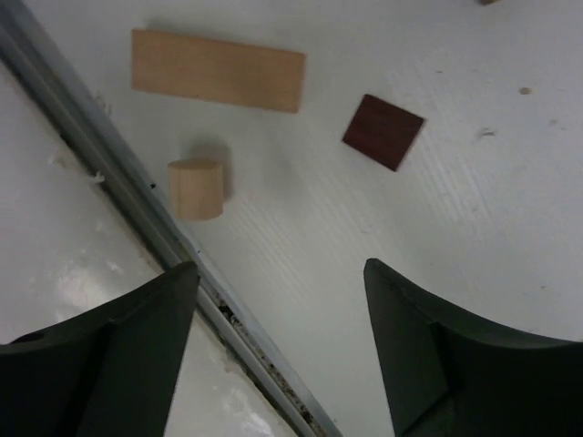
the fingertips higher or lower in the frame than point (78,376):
higher
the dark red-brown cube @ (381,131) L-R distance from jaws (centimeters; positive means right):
5.2
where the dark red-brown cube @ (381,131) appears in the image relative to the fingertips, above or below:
above
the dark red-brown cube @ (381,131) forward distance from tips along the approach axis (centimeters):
7.6
